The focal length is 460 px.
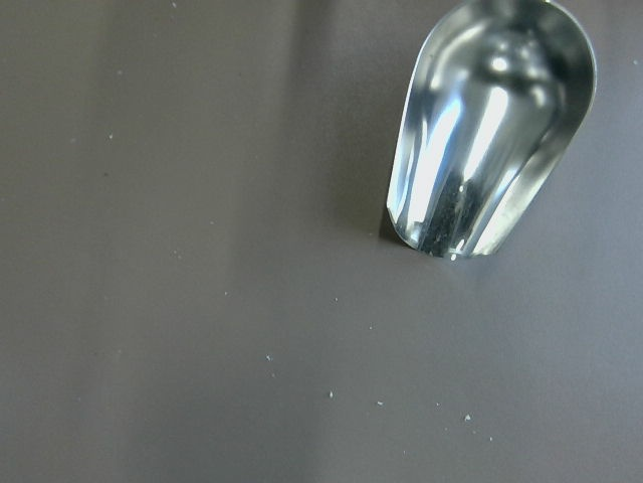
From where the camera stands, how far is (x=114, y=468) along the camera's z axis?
27.1 cm

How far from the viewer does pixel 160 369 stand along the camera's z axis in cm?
27.7

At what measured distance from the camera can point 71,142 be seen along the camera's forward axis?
29.4 centimetres

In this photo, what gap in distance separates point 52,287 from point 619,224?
0.348 meters

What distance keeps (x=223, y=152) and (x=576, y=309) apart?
23.5 centimetres

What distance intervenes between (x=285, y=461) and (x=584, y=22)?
1.084ft

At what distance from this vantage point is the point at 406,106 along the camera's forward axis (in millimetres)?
263

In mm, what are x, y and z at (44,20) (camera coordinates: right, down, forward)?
(-182, -144, 303)

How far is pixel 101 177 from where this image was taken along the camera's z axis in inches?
11.44

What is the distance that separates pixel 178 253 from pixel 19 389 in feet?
0.405

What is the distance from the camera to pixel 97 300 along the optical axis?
0.282 meters

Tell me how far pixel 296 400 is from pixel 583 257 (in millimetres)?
193

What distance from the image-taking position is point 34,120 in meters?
0.295

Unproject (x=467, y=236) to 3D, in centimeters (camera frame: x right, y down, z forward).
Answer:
(8.4, -0.2, 26.8)

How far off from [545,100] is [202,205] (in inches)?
8.28

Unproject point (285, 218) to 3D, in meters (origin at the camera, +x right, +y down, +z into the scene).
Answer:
(-0.023, -0.013, 0.287)

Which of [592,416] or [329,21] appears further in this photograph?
[329,21]

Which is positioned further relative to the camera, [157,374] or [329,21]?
[329,21]

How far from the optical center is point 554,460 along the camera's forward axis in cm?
26.8

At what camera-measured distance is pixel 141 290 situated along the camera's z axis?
0.282 m
